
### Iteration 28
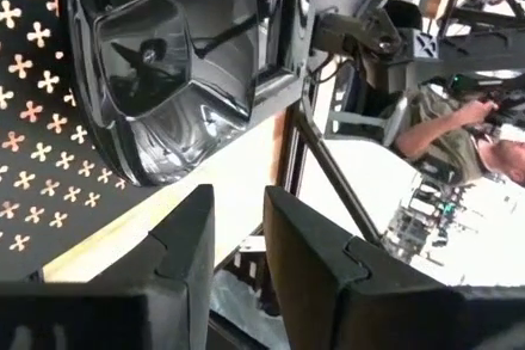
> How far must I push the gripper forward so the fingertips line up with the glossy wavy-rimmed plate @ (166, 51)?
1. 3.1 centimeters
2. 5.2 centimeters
2
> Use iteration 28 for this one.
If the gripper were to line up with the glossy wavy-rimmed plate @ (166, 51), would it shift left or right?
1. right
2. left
2

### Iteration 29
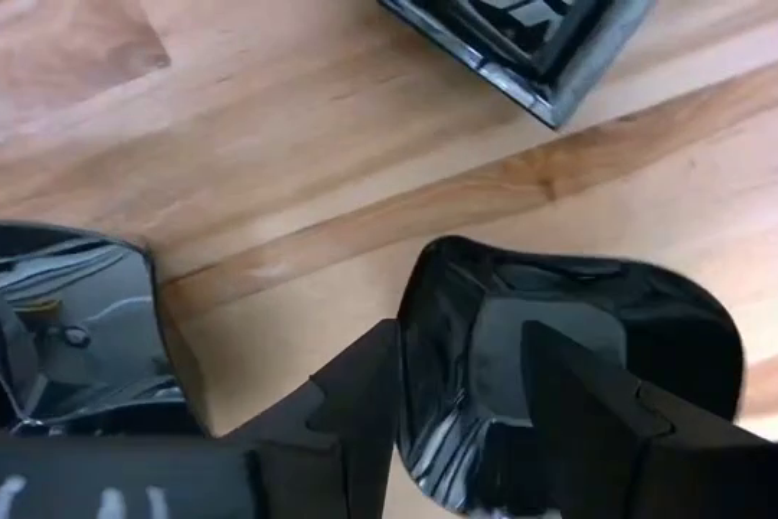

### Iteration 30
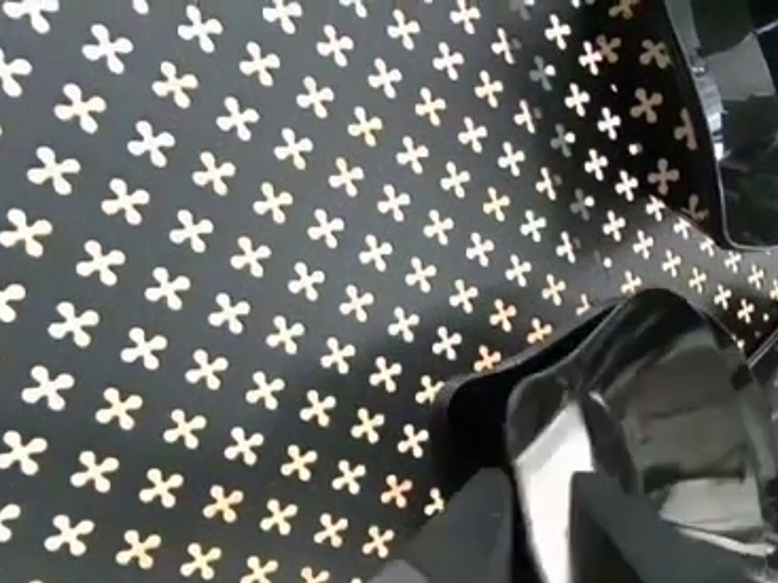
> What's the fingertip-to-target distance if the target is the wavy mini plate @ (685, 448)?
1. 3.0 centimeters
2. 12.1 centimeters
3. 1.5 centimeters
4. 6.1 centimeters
4

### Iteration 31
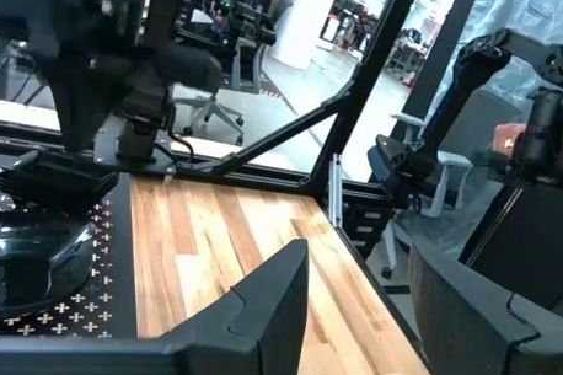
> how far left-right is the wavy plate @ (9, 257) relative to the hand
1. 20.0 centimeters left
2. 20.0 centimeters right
1
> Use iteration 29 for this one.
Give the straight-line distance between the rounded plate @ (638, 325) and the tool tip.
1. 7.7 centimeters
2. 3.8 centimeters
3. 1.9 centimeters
2
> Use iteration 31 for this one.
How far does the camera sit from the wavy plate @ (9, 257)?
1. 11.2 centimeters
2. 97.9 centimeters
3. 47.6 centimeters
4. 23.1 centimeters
4
